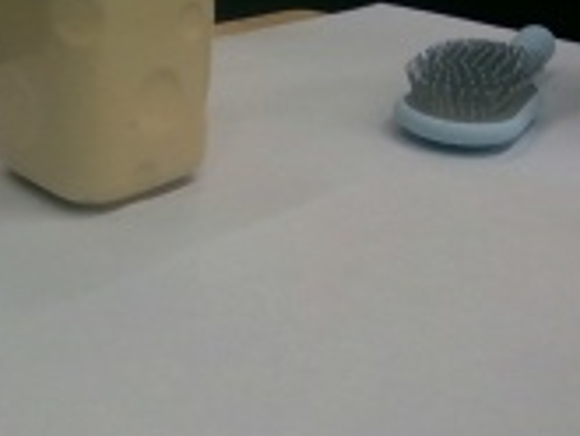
The spot at pixel (318, 96) from the spot at pixel (543, 75), distance?
1. 267 millimeters
2. 127 millimeters
3. 184 millimeters
3
From the viewpoint of this shot, is the spot at pixel (177, 332) under 100 millimeters away?
1. Yes
2. No
2
Which sits closer to the camera, the spot at pixel (543, 75) or the spot at pixel (33, 377), in this frame?
1. the spot at pixel (543, 75)
2. the spot at pixel (33, 377)
2
I need to know which is nearer the camera, the spot at pixel (100, 79) or the spot at pixel (318, 96).
1. the spot at pixel (318, 96)
2. the spot at pixel (100, 79)
2
Which of the spot at pixel (536, 300) and the spot at pixel (65, 416) is the camera farther from?
1. the spot at pixel (65, 416)
2. the spot at pixel (536, 300)
2
